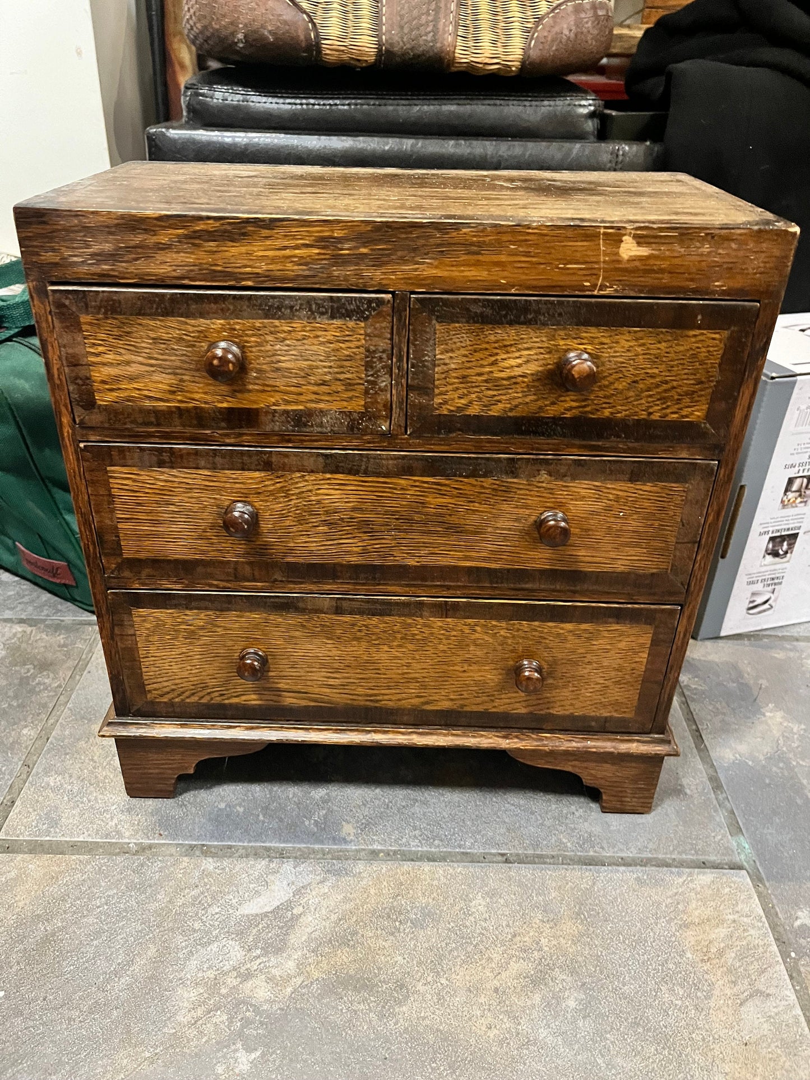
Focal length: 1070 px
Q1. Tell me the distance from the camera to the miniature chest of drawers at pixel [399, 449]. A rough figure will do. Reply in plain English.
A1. It's about 70 centimetres away.

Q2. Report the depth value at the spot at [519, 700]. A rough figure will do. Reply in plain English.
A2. The camera is 81 centimetres from the spot at [519, 700].

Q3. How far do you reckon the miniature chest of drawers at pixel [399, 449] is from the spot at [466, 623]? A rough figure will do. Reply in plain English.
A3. They're about 15 centimetres apart.

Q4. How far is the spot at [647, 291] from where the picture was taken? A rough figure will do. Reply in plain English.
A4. About 65 centimetres from the camera.

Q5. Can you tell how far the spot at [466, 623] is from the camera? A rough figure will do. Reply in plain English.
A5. Its depth is about 78 centimetres.

